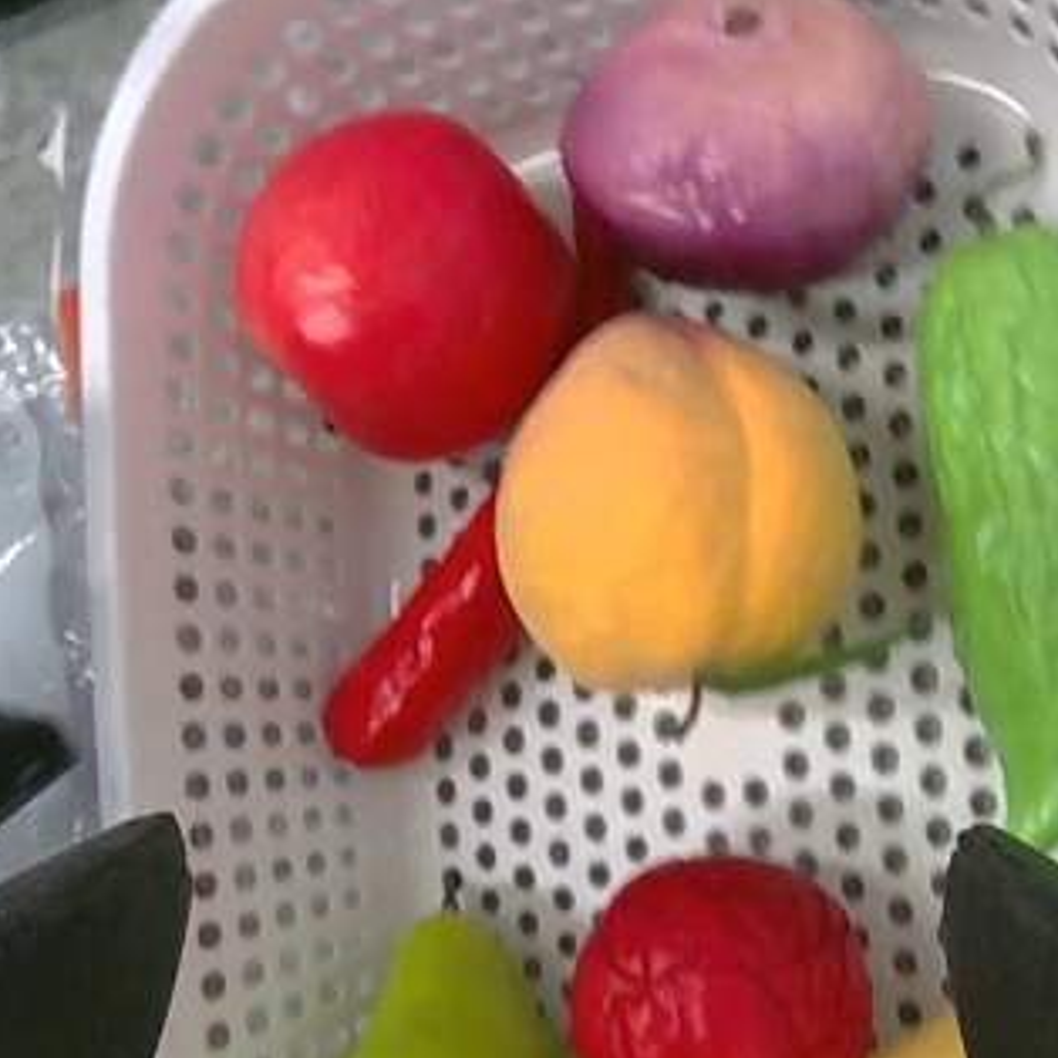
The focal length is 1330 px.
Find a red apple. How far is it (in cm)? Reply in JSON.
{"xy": [402, 281], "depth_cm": 28.3}
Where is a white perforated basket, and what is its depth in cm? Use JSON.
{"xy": [173, 325], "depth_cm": 29.5}
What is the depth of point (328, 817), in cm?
31.4
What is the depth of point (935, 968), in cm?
30.4
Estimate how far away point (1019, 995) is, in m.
0.122
